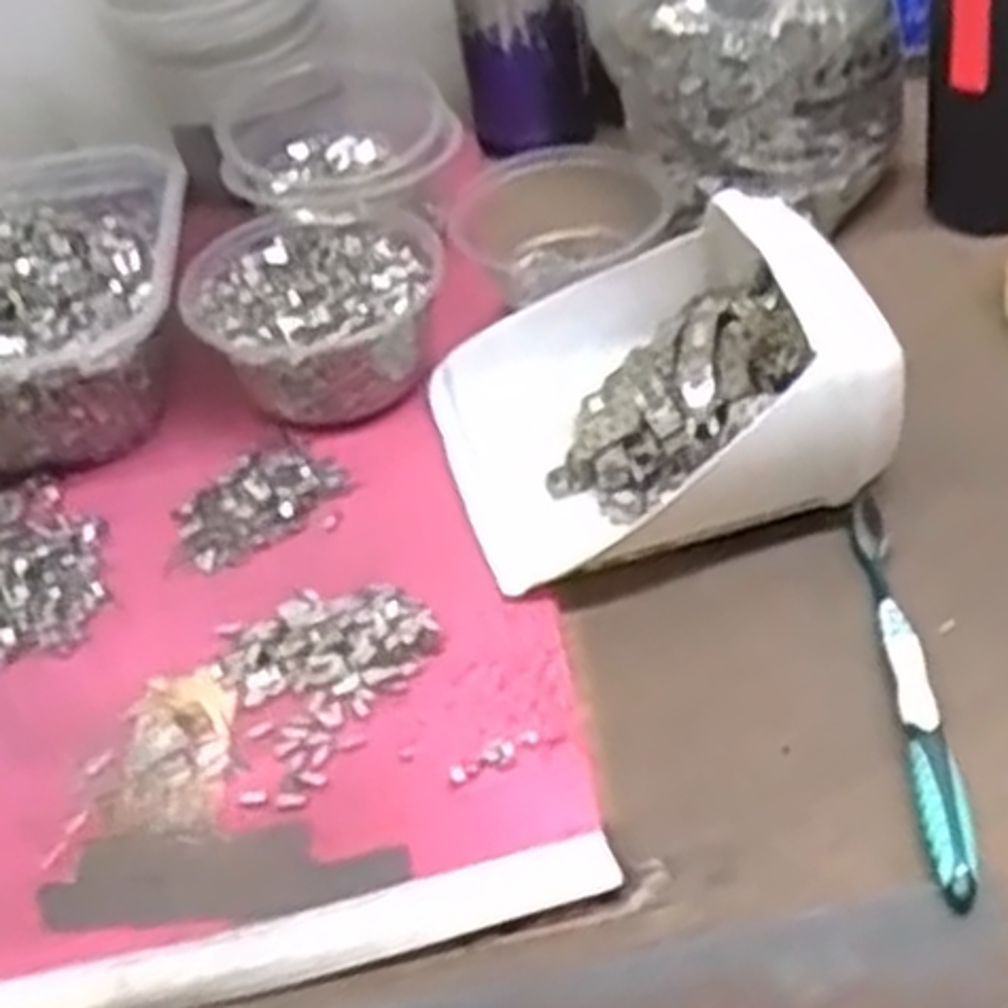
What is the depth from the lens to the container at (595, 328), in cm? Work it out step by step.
Edges: (463, 507), (876, 304)
Physical span parallel to the image plane ≈ 19.3 cm
Span in the image = √((876 − 463)² + (507 − 304)²) = 460 px
Focal length ≈ 1520 px
Depth = focal length × physical span / span in the image = 1520 × 19.3 / 460 = 63.8 cm
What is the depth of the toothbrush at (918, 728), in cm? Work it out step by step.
Edges: (870, 491), (967, 911)
Physical span parallel to the image plane ≈ 15.6 cm
Span in the image = √((967 − 870)² + (911 − 491)²) = 431 px
Depth = focal length × physical span / span in the image = 1520 × 15.6 / 431 = 55.0 cm
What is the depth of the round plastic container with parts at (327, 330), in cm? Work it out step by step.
Edges: (178, 290), (440, 290)
Physical span parallel to the image plane ≈ 12.0 cm
Span in the image = 440 − 178 = 262 px
Depth = focal length × physical span / span in the image = 1520 × 12.0 / 262 = 69.6 cm
